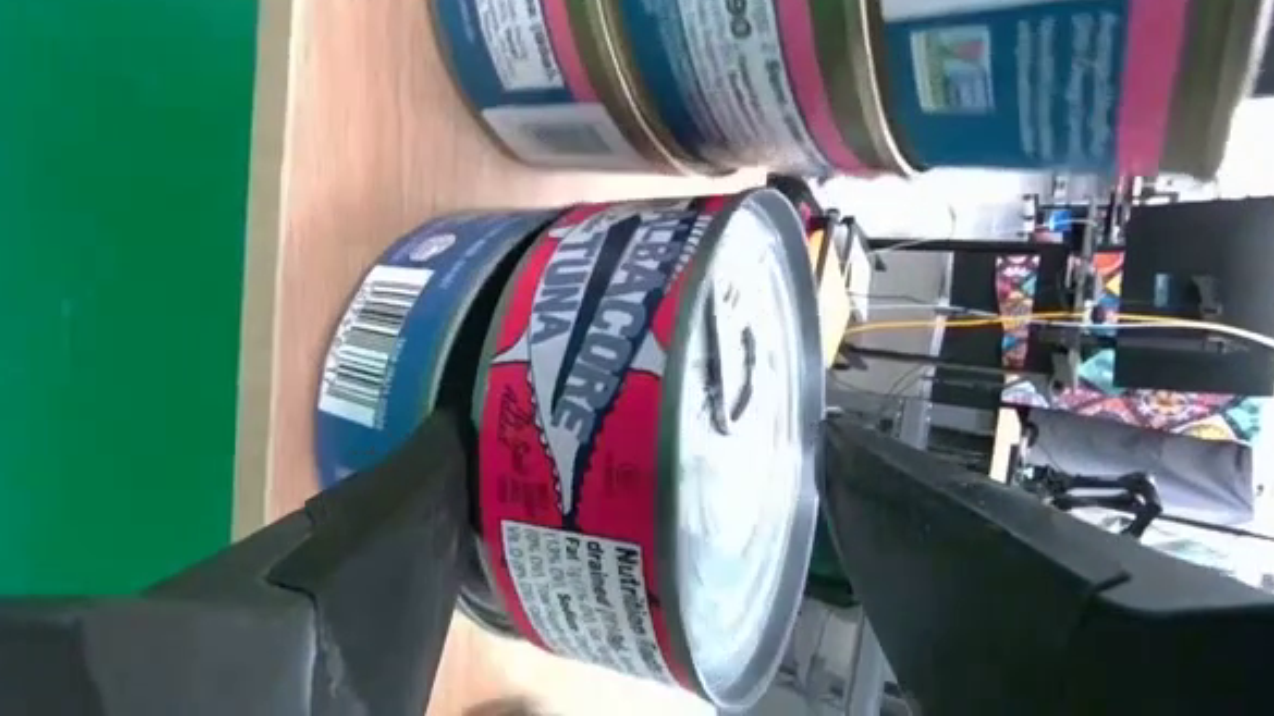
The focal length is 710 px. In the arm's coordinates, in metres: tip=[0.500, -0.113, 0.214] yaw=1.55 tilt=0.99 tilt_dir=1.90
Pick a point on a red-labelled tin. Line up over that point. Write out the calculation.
Red-labelled tin: at (647, 445)
Spot straight below the gripper: (106, 357)
Error right in the image: about -0.017 m (measured parallel to the ground, though from here the point appears right of the landing spot)
Error up in the image: about 0.005 m (measured parallel to the ground, though from here the point appears below the landing spot)
Image right, in the arm's axes = (cos(yaw), sin(yaw)) = (cos(1.55), sin(1.55)) = (0.021, 1.000)
Image up, in the arm's axes = (-sin(yaw), cos(yaw)) = (-1.000, 0.021)
Move = error right * image right + error up * image up = -0.017 * (0.021, 1.000) + 0.005 * (-1.000, 0.021) = (-0.005, -0.017) m
Target = tip + move = (0.500, -0.113) + (-0.005, -0.017) = (0.495, -0.130) m
Length of the move = sqrt((-0.005)^2 + (-0.017)^2) = 0.018 m
Lined up before moving (within 0.02 m)? 0.018 < 0.02, so yes
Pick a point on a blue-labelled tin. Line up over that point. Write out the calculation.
Blue-labelled tin: at (393, 323)
Spot straight below the gripper: (106, 357)
Error right in the image: about -0.017 m (measured parallel to the ground, though from here the point appears right of the landing spot)
Error up in the image: about 0.019 m
Image right, in the arm's axes = (cos(yaw), sin(yaw)) = (cos(1.55), sin(1.55)) = (0.021, 1.000)
Image up, in the arm's axes = (-sin(yaw), cos(yaw)) = (-1.000, 0.021)
Move = error right * image right + error up * image up = -0.017 * (0.021, 1.000) + 0.019 * (-1.000, 0.021) = (-0.019, -0.017) m
Target = tip + move = (0.500, -0.113) + (-0.019, -0.017) = (0.481, -0.130) m
Length of the move = sqrt((-0.019)^2 + (-0.017)^2) = 0.025 m
Lined up before moving (within 0.02 m)? 0.025 >= 0.02, so no
